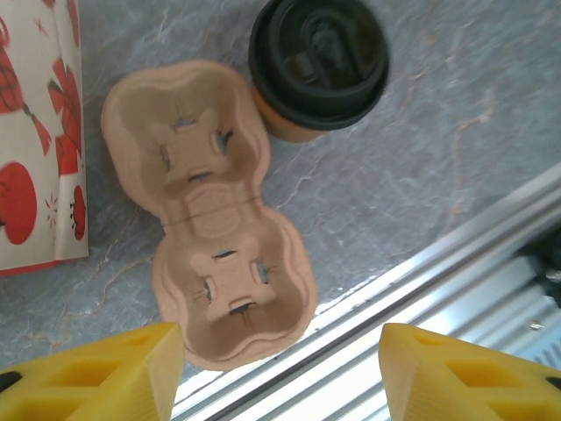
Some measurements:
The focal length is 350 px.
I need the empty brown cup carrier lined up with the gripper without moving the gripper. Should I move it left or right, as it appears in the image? right
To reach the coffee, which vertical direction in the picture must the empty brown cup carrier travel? up
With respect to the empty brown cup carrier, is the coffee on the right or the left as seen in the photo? right
